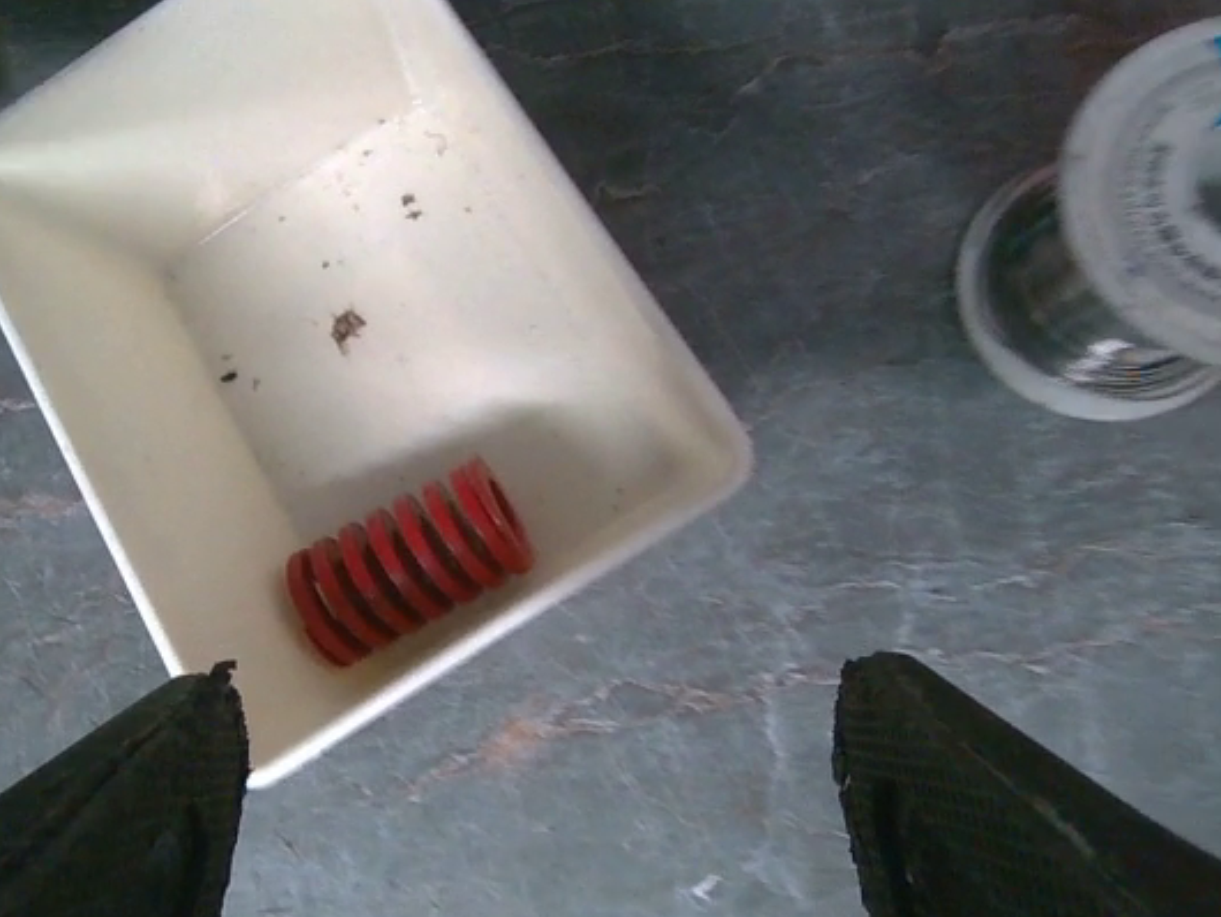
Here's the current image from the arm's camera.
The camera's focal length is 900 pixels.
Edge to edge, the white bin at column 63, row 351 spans 4.2 inches.
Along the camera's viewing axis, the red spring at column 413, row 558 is 7.9 inches out.
